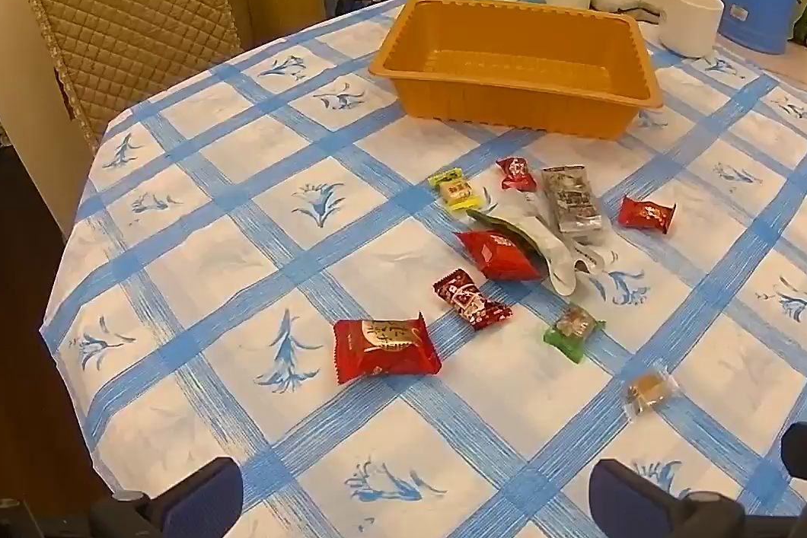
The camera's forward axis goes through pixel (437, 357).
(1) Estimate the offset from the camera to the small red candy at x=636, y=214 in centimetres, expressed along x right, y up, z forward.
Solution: 18.4, 9.4, 44.6
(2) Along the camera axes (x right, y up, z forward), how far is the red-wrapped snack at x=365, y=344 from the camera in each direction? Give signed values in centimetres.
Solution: -3.2, -1.1, 35.6
